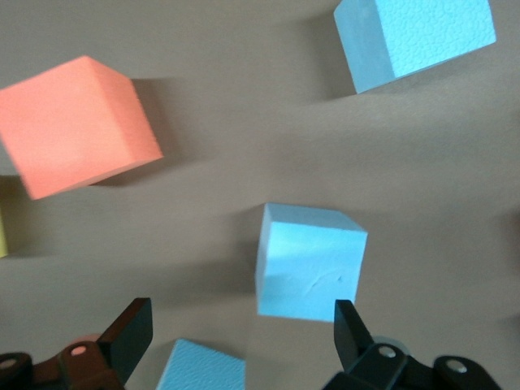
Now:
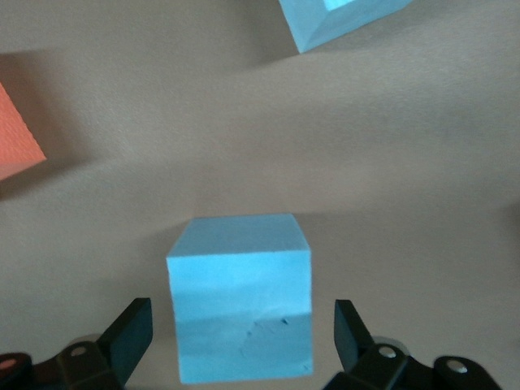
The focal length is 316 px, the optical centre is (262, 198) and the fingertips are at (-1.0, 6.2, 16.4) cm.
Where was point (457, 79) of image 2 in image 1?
[467, 119]
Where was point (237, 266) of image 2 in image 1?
[317, 235]
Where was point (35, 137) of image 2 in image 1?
[157, 140]
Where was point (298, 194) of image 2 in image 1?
[346, 195]
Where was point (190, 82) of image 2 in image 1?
[275, 108]
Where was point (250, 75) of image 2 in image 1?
[319, 106]
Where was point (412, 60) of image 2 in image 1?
[436, 104]
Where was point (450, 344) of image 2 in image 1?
[452, 319]
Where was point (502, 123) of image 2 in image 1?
[498, 152]
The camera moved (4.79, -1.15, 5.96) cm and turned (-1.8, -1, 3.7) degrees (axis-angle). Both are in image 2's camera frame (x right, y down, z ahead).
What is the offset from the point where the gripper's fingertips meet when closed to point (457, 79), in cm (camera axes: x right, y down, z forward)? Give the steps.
Same point in image 1: (467, 119)
Lens distortion: small
With the camera's turn undone = (467, 119) rotated by (1.8, 1, -3.7) degrees = (471, 94)
Parallax in y = 94 - 79 = 15 px
Pixels from centre = 94 - 198 = -104 px
Depth = (focal length * move down - pixels from centre * move ahead) / parallax = (316 * (-1.15) - (-104) * 5.96) / 15 = (-363.4 - (-619.84)) / 15 = 256.44 / 15 = 17.1 cm
Right of the camera ~ 10.7 cm
Down from the camera ~ -6.5 cm
From the fingertips = (right, down, depth) - fingertips = (10.7, -6.5, 17.1) - (-1.0, 6.2, 16.4) = (11.7, -12.7, 0.7) cm
Between the fingers? no
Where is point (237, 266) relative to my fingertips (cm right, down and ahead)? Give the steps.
Same point in image 1: (317, 235)
Lens distortion: small
With the camera's turn undone = (317, 235) rotated by (1.8, 1, -3.7) degrees = (324, 221)
Parallax in x = 324 - 237 = 87 px
Pixels from centre = 324 - 262 = 62 px
Depth = (focal length * move right - pixels from centre * move ahead) / parallax = (316 * 4.79 - 62 * 5.96) / 87 = (1513.64 - 369.52) / 87 = 1144.12 / 87 = 13.2 cm
Right of the camera = (x - centre x) * depth / focal length = (237 - 262) * 13.2 / 316 = -1.0 cm
Down from the camera = (y - centre y) * depth / focal length = (266 - 198) * 13.2 / 316 = 2.8 cm
From the fingertips = (right, down, depth) - fingertips = (-1.0, 2.8, 13.2) - (-1.0, 6.2, 16.4) = (0.0, -3.4, -3.2) cm
Between the fingers? no
